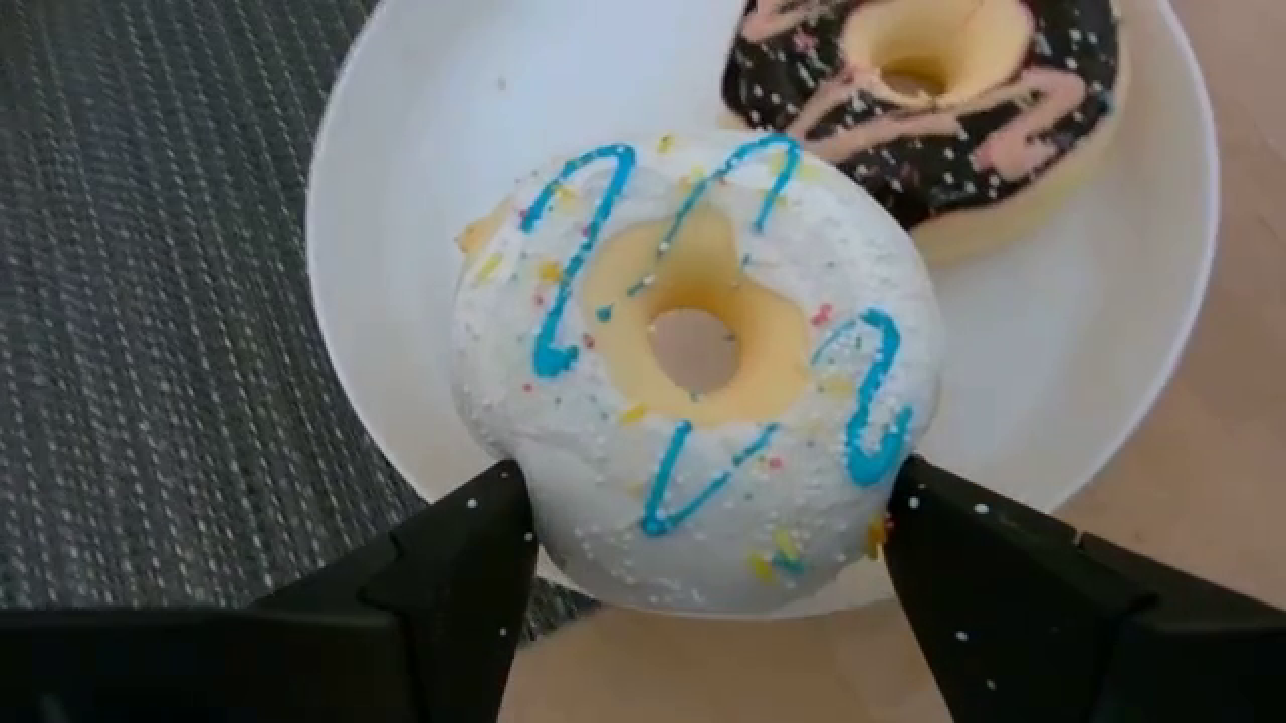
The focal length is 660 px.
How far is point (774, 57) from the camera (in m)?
0.13
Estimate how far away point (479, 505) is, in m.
0.08
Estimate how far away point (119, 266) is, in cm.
18.5
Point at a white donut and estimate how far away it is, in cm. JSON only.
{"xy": [712, 495], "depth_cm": 8.2}
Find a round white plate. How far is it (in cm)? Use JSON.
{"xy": [489, 83], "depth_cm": 16.7}
